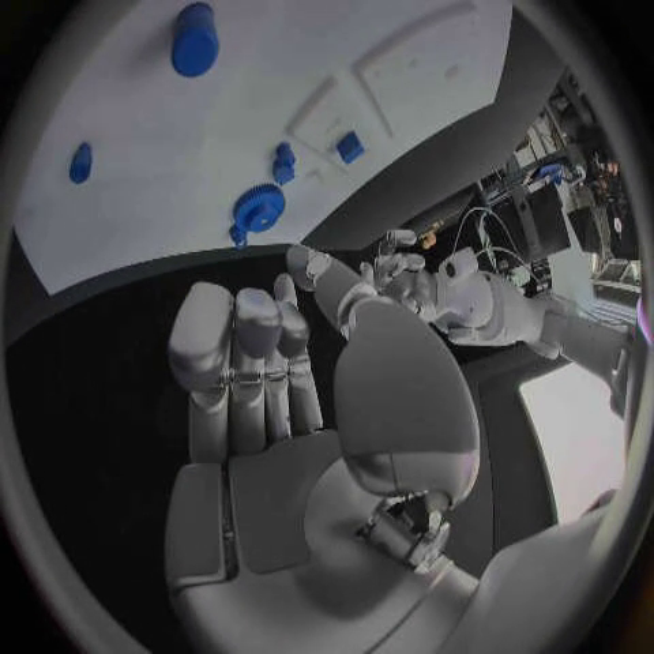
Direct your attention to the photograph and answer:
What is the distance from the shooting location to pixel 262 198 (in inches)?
6.58

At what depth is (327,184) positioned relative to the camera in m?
0.218

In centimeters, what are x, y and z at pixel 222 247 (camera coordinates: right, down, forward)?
(-14.2, -9.1, 23.2)

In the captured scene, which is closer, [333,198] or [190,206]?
[190,206]

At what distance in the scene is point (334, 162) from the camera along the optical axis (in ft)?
0.576

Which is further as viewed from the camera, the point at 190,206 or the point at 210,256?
the point at 210,256

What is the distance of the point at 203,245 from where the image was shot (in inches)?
8.00

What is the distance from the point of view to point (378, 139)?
0.163 m

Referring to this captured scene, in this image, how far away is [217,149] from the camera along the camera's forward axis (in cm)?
10.3

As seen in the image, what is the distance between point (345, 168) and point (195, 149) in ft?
0.554

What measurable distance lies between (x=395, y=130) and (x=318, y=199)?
13.1cm

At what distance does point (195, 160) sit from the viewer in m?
0.099

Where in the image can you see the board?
(164,151)

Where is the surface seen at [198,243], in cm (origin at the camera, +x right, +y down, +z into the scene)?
(-15.5, -8.4, 19.1)

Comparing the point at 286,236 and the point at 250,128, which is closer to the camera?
the point at 250,128

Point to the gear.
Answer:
(255,210)

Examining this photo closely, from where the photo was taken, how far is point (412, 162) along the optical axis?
240 millimetres

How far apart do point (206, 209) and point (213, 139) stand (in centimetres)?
7.2

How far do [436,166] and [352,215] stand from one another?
19.8 cm
